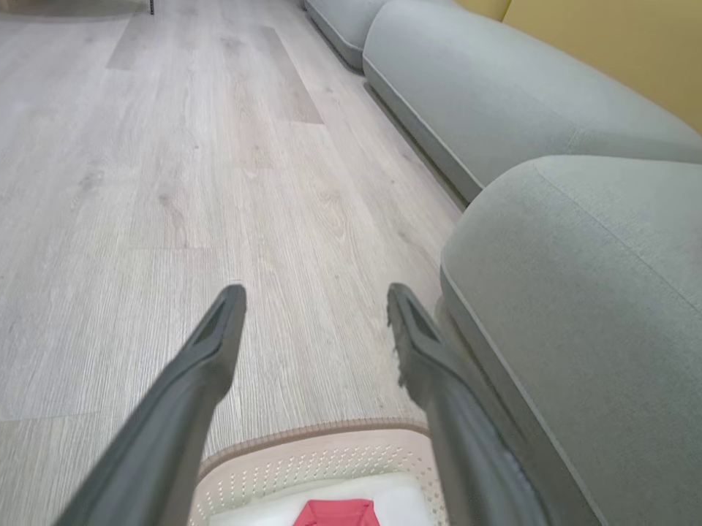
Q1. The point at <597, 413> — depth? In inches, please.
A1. 16 in, roughly.

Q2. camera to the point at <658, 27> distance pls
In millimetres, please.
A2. Approximately 1027 mm.

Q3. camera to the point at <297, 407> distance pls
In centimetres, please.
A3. Roughly 52 cm from the viewpoint.

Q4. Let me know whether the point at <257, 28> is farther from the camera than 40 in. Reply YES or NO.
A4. YES

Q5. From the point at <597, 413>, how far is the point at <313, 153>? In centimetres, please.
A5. roughly 88 cm

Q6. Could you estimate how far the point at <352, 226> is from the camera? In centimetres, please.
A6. About 84 cm.

